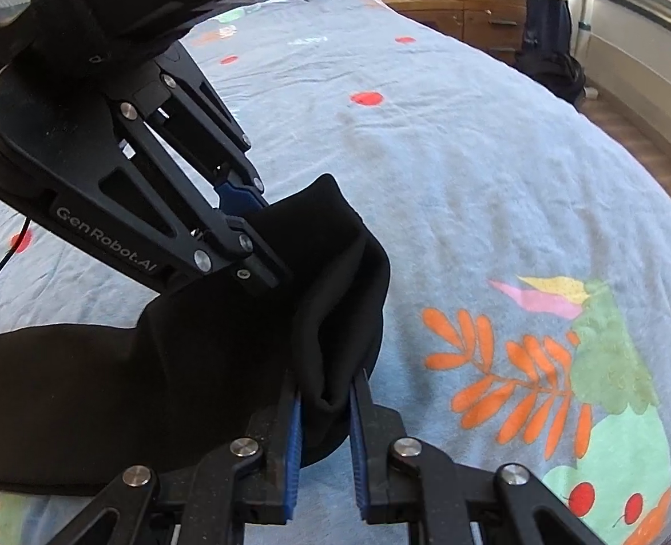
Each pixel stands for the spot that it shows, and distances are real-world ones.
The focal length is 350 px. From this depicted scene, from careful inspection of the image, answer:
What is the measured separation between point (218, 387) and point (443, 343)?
152mm

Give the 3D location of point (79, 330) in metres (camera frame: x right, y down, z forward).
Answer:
(-0.233, 0.050, 0.253)

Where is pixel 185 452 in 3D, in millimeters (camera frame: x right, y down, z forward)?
(-98, 118, 193)

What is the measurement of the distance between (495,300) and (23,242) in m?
0.600

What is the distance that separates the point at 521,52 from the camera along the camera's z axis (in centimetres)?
112.0

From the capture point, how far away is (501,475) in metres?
0.065

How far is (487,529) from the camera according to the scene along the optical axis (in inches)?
2.36

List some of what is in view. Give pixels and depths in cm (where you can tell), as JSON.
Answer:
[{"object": "pants", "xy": [163, 363], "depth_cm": 22.5}, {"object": "dark bag", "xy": [549, 20]}, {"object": "bedspread", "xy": [506, 191], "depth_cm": 29.1}]

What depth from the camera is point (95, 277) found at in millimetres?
295

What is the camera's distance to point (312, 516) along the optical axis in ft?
0.551

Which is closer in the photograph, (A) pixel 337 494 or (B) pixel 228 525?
(B) pixel 228 525

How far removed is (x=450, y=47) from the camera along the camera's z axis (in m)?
0.549

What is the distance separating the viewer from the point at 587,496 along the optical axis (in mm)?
145

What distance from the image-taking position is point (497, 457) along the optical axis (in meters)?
0.176

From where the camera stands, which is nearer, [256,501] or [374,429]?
[256,501]

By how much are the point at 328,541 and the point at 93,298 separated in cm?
29.3

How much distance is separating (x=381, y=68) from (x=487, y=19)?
1.348 meters

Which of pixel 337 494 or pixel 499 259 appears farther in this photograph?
pixel 499 259
